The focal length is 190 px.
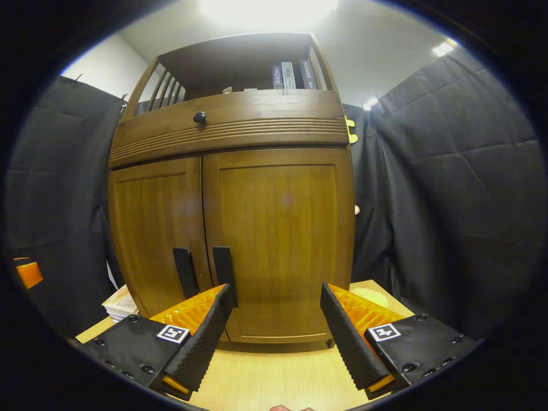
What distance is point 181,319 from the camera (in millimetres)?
81

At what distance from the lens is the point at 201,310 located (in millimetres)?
98

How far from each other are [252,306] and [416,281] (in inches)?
36.17

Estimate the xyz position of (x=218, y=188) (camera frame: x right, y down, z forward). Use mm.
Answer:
(-99, -36, 317)

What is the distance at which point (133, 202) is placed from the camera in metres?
0.320

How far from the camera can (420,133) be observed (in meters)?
0.641

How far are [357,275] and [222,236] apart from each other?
105.8cm

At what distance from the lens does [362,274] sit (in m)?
1.023

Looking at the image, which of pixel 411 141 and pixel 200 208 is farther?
pixel 411 141

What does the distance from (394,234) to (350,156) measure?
2.774 ft

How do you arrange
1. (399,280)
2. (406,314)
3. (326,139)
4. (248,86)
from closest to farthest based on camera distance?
1. (326,139)
2. (406,314)
3. (248,86)
4. (399,280)

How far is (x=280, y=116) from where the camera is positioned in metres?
0.308

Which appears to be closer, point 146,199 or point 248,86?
point 146,199

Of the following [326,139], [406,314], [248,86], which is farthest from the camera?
[248,86]

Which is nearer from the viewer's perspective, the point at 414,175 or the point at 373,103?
the point at 414,175

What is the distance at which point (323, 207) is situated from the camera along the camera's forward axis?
0.313m

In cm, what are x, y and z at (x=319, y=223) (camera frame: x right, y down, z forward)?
(8.0, 3.6, 31.4)

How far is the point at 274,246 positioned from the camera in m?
0.320

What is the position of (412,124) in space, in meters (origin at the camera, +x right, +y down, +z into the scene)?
(0.747, -0.503, 0.682)

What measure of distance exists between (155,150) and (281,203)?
29.5cm

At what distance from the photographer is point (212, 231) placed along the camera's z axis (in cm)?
32.1

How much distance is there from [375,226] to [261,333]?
3.240 ft

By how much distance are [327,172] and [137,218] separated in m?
0.410
